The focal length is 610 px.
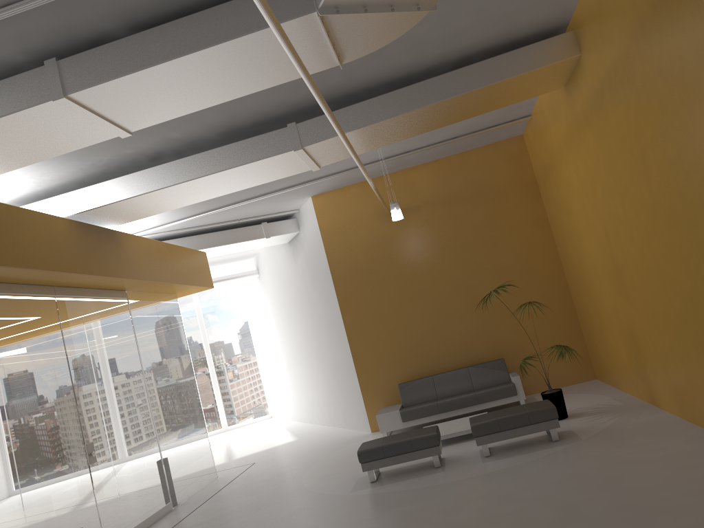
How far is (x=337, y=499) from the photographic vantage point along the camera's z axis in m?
7.02

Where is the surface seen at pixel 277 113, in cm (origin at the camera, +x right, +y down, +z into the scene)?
(-87, -177, 714)

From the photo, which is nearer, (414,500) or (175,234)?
(414,500)

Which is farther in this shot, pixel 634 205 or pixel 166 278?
pixel 166 278

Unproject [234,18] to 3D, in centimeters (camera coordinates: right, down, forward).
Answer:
(-88, -183, 453)

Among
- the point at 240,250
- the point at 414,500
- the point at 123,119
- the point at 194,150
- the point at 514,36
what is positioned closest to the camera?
the point at 123,119

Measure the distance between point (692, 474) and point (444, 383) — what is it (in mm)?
5654

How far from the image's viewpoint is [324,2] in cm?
435

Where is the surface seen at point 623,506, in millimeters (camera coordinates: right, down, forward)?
(2070, 1850, 4653)

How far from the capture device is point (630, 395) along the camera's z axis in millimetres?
8485

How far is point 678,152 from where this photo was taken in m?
4.94

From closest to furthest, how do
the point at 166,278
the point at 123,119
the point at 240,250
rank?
the point at 123,119 → the point at 166,278 → the point at 240,250

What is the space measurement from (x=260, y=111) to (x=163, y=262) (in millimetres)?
3673

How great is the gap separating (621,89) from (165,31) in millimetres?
4141

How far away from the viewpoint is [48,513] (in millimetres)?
6417

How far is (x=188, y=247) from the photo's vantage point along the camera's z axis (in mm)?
11705

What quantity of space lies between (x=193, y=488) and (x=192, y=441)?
2.47 ft

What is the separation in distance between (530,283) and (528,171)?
2012 millimetres

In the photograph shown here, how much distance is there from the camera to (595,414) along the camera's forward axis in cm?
793

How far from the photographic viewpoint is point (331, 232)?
37.5 feet

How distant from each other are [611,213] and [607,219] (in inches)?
9.2

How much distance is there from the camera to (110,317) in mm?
8607
